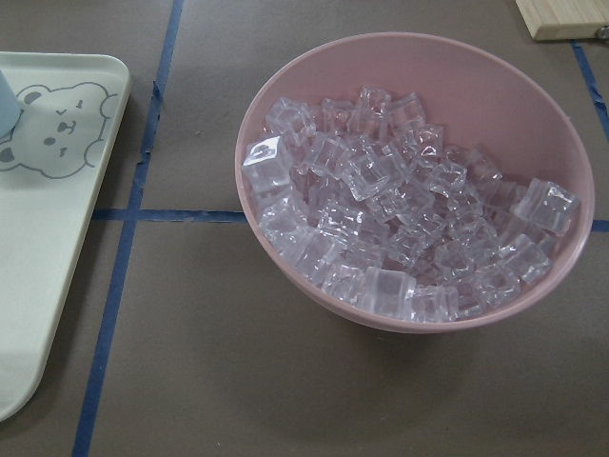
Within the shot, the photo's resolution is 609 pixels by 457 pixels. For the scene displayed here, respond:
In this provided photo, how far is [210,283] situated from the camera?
0.321 metres

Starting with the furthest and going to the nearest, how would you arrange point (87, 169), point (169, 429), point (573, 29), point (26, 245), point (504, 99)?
point (573, 29)
point (87, 169)
point (26, 245)
point (504, 99)
point (169, 429)

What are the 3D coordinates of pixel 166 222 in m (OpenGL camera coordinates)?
(-0.107, 0.007, -0.342)

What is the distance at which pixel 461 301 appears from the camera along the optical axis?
0.251 metres

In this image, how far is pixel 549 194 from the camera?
0.828ft

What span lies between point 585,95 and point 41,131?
0.485 m

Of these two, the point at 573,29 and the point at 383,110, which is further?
the point at 573,29

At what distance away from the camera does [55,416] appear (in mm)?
278

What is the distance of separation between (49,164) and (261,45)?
0.219 metres

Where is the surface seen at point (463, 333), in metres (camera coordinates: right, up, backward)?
(0.110, -0.071, -0.307)

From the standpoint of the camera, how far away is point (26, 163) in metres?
0.361

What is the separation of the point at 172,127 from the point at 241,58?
0.325 ft

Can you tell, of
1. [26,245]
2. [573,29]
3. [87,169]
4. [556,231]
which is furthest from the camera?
[573,29]

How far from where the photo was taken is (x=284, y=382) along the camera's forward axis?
0.953ft

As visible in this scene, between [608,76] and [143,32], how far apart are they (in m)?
0.450

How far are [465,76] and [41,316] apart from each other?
33.5 cm

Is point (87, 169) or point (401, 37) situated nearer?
point (401, 37)

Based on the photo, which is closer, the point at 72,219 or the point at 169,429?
the point at 169,429

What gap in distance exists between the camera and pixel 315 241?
242 millimetres

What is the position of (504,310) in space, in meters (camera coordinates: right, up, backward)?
(0.097, -0.039, -0.215)

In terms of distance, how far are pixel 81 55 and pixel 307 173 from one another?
26.7 cm

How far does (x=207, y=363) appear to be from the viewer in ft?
0.969

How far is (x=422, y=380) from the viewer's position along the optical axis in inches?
11.52
